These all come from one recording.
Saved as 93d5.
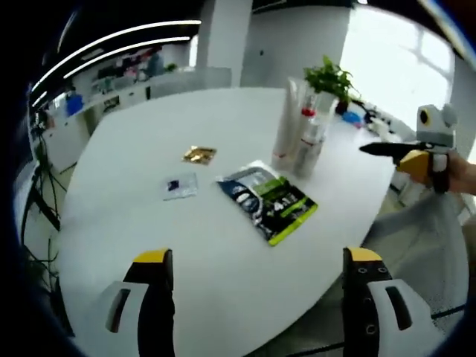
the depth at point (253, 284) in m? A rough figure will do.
0.16 meters
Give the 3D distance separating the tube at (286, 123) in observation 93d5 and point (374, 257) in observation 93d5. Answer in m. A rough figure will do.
0.25 meters
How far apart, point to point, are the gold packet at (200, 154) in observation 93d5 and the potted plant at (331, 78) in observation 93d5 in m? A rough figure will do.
0.98 meters
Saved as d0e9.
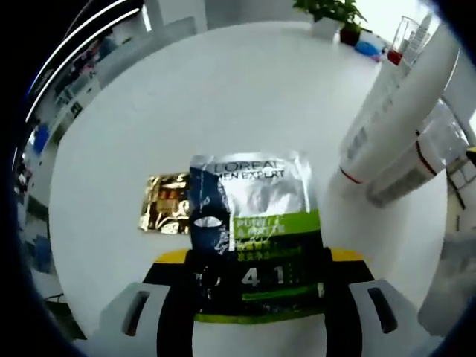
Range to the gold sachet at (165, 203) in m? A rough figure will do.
0.15 meters
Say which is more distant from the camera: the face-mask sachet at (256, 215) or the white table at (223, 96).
The white table
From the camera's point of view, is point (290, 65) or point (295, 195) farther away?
Point (290, 65)
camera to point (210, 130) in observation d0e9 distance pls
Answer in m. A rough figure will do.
0.18 meters
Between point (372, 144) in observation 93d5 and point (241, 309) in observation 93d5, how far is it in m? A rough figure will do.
0.33 meters
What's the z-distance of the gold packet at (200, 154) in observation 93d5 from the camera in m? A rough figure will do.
0.34 meters
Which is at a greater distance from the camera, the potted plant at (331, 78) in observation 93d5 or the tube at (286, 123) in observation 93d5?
The potted plant
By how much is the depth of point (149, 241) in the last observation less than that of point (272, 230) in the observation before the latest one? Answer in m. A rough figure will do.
0.09 meters
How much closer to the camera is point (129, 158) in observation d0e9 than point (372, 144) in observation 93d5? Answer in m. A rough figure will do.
0.06 meters
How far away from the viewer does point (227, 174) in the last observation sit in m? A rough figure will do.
0.16 meters
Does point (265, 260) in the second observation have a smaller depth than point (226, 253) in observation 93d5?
Yes
